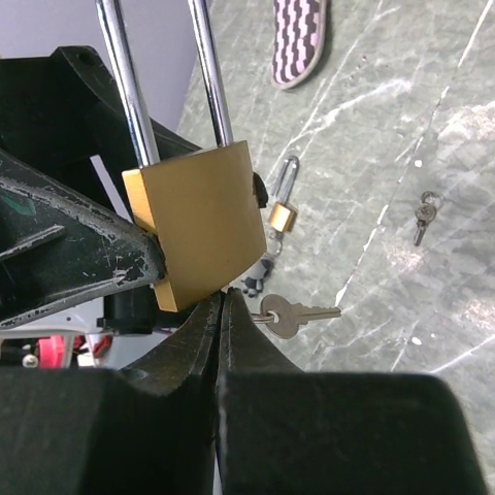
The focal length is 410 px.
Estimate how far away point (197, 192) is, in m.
0.127
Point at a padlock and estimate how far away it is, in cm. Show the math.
Location: (284, 216)
Edge pixels: (280, 232), (292, 156)
Size in pixels = √((292 − 280)² + (232 − 156)²) = 77 px
Real size ≈ 9.0 cm
Distance = focal length × real size / size in pixels = 410 × 9.0 / 77 = 47.9 cm
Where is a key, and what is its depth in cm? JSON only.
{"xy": [425, 213], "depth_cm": 32.0}
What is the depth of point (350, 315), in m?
0.379
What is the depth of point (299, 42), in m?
0.439
